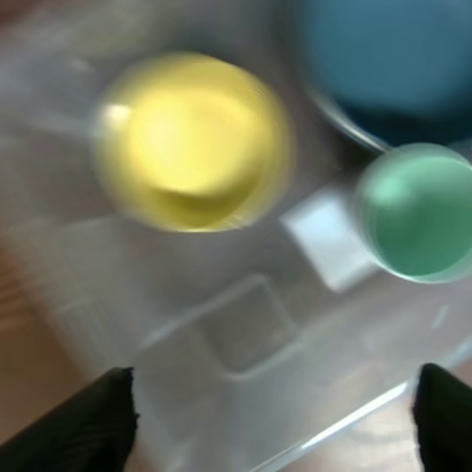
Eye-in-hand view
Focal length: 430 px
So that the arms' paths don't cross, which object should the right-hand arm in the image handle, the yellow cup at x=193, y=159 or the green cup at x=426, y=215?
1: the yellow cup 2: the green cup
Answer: 2
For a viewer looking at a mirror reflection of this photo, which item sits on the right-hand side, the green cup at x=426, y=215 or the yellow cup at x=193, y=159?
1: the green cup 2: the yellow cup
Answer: 2
